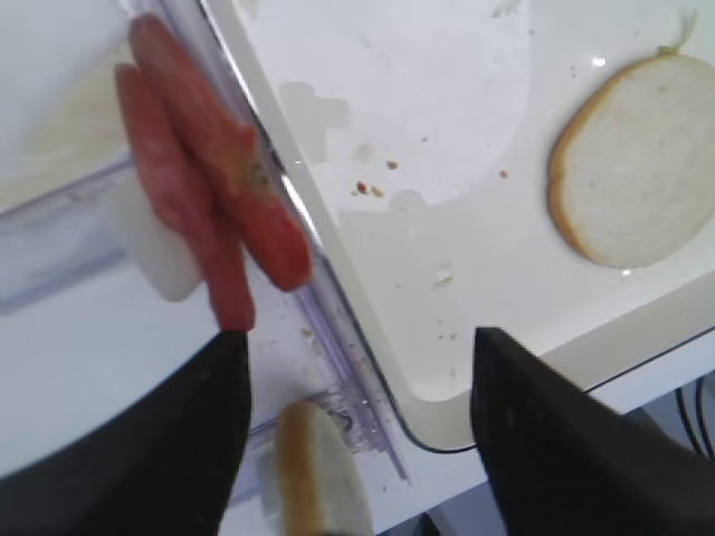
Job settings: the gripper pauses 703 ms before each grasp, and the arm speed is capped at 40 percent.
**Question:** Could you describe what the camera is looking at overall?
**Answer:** Two dark, blurry gripper fingers reach in from the bottom of the view over a light-coloured work area. A white tray with a few brown crumbs and a round, pale slice with a brown edge fills the right side. On the left are long red pieces and some pale items, slightly out of focus.

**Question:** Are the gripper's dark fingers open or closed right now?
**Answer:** They are open.

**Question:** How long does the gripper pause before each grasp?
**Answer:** The gripper pauses for 703 ms before each grasp.

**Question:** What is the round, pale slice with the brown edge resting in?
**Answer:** The white tray.

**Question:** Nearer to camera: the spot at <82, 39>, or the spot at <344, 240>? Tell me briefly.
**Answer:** The closer one is the spot at <82, 39>.

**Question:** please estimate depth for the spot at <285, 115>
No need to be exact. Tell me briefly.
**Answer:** I'd estimate 0.20 m.

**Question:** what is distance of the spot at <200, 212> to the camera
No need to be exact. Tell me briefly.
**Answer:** Its depth is about 0.16 m.

